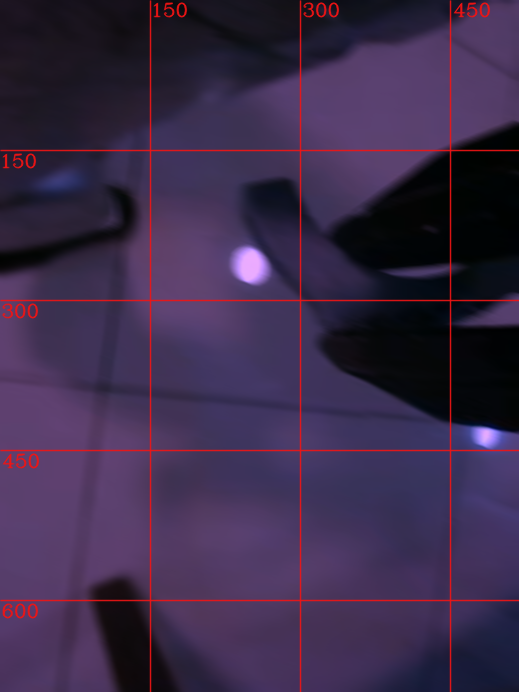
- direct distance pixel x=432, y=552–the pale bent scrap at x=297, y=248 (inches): 34.3
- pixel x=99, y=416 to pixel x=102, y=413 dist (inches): 0.2
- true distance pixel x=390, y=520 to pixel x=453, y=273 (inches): 31.2
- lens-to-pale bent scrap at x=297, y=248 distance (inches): 3.6
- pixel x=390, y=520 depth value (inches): 31.9
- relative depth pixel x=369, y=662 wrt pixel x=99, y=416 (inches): 10.5
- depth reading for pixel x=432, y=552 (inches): 32.9
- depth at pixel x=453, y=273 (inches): 3.8
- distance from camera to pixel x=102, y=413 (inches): 22.0
